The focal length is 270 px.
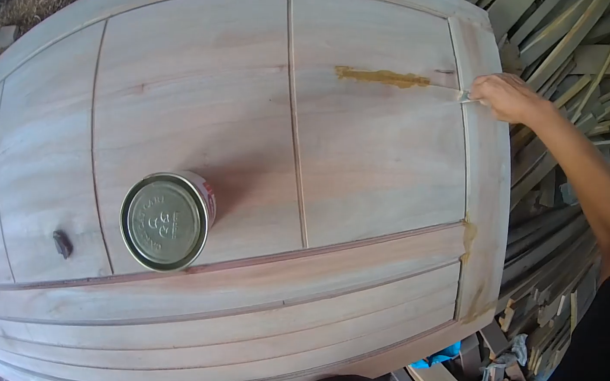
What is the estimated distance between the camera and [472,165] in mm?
476

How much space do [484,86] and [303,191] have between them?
1.141ft

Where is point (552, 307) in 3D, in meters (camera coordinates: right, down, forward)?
(1.690, 0.779, 1.086)

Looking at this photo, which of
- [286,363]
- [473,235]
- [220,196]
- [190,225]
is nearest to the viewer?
[190,225]

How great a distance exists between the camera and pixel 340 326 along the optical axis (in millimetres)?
443

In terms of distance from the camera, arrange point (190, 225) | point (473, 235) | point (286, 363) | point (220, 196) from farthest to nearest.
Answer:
point (473, 235)
point (286, 363)
point (220, 196)
point (190, 225)

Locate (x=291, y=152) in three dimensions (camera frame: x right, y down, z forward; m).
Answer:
(-0.020, -0.056, 0.395)

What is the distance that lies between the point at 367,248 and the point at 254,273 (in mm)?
194

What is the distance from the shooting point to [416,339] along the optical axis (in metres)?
0.488

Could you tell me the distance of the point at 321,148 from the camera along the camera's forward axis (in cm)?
40.5

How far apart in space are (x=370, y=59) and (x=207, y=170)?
0.319m

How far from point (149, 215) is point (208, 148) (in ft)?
0.475

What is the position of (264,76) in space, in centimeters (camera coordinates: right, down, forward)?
(-6.4, -17.3, 37.5)

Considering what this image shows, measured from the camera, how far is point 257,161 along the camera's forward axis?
15.17 inches

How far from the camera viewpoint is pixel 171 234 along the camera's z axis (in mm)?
260

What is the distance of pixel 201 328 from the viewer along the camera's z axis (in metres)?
0.388

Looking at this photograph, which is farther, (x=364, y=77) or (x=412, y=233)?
(x=412, y=233)

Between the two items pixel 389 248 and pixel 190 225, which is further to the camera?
pixel 389 248

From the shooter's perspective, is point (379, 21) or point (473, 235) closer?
point (379, 21)

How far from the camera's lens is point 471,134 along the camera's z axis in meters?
0.469

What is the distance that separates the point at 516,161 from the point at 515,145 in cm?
11.6

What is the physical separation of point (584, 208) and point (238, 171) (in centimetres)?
48.6

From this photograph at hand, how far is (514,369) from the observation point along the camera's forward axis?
111.6 centimetres
